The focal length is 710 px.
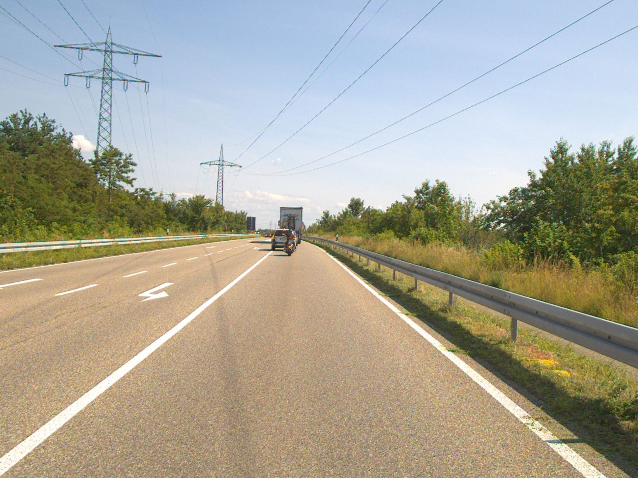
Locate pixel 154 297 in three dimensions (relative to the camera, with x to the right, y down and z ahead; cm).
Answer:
(-358, 122, 1542)

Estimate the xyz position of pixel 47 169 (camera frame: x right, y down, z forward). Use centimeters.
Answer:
(-2223, -540, 5811)

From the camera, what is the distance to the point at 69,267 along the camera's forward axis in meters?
25.5

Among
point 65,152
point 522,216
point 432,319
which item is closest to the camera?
point 432,319

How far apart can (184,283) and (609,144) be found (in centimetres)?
3521

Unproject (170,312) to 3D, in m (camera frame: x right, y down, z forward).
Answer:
(-2.69, 1.27, 12.81)

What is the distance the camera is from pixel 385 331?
1076 cm

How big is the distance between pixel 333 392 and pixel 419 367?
5.37ft

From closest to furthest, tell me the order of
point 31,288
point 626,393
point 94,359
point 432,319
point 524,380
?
1. point 626,393
2. point 524,380
3. point 94,359
4. point 432,319
5. point 31,288

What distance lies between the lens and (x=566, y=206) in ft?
135

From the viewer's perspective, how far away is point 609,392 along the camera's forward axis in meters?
6.40

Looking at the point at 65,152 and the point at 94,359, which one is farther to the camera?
the point at 65,152

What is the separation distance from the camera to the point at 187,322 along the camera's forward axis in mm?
11528

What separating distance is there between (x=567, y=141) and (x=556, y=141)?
81 centimetres

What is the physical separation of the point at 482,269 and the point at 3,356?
18.3 metres

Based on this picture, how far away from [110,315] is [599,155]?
129ft

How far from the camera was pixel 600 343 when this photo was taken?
6.57 meters

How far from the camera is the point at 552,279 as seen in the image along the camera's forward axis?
17.2 meters

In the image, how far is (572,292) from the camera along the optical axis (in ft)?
52.6

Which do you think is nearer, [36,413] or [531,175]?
[36,413]

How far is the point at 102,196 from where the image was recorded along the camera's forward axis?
64.4 metres

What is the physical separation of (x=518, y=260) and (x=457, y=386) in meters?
17.2
